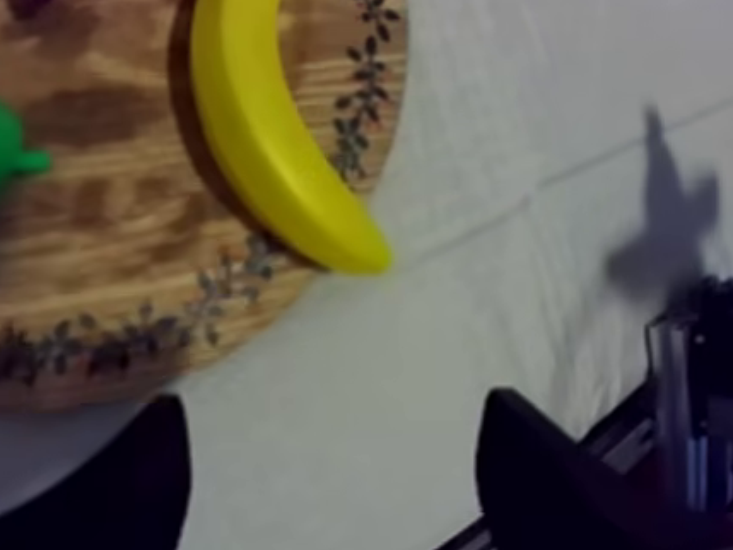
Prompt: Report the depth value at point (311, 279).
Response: about 29.2 cm

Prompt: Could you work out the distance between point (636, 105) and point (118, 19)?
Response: about 34.9 cm

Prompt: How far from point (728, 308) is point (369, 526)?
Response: about 30.7 cm

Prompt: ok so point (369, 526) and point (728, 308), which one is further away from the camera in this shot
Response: point (728, 308)

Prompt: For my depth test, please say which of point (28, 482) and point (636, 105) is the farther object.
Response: point (636, 105)

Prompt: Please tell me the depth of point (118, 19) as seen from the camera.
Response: about 25.0 cm

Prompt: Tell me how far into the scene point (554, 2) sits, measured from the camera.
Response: about 39.3 cm

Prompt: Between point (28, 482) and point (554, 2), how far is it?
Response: about 40.3 cm

